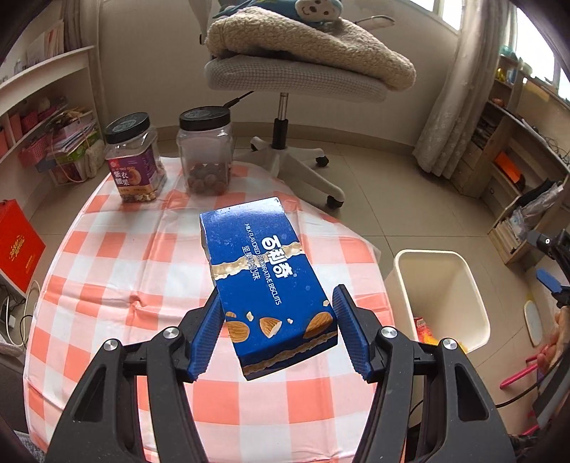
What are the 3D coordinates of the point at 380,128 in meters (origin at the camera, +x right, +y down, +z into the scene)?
(0.659, -0.706, 1.214)

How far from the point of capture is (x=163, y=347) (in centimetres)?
6.5

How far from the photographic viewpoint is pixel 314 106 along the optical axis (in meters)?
1.11

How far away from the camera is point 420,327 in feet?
1.37

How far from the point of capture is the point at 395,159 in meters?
1.26

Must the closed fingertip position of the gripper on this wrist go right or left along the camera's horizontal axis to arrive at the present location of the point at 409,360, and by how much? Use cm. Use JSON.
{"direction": "right", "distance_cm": 4.6}

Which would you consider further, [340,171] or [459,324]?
[340,171]

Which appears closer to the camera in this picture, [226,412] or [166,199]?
[226,412]

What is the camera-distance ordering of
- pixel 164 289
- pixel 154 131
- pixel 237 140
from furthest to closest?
pixel 237 140, pixel 154 131, pixel 164 289

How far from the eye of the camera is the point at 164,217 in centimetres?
36.7

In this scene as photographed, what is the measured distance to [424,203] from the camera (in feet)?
3.21

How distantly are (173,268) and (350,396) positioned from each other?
1.017ft

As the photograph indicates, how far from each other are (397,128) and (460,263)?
1197mm

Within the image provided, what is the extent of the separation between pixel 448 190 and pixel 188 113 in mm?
1532

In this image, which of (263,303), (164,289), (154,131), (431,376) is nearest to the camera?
(431,376)

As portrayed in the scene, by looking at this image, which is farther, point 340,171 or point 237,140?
point 237,140

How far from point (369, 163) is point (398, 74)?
30.65 inches

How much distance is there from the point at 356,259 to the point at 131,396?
1.168 ft

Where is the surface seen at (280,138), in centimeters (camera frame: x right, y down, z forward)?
(0.1, -35.8, 75.1)

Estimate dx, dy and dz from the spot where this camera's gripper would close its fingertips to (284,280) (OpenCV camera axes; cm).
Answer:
(0.3, -1.1, -1.4)

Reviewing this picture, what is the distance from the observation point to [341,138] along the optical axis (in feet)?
4.12

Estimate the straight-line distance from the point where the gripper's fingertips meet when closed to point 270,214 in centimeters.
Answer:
5.0

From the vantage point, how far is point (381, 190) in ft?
3.24

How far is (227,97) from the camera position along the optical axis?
3.327ft

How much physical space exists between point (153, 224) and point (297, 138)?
1111 millimetres

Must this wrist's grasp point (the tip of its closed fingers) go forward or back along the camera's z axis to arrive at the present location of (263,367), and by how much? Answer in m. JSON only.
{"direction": "back", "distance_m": 0.029}

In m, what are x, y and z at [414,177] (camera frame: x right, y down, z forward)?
(0.827, -0.364, 1.144)
